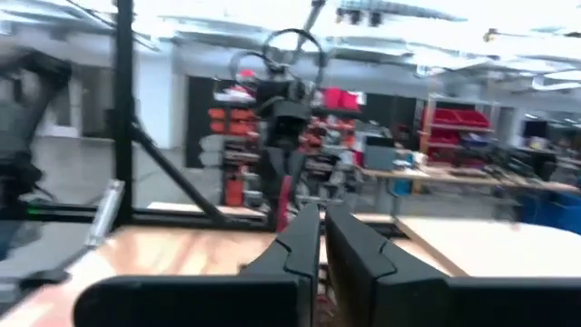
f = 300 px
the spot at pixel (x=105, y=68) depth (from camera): 374.2 centimeters.
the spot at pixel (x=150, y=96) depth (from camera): 393.5 centimeters.
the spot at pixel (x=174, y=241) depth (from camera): 62.1 centimeters.
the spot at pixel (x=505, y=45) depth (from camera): 382.1 centimeters.
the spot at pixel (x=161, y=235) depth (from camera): 64.1 centimeters.
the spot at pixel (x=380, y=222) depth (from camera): 77.5 centimeters.
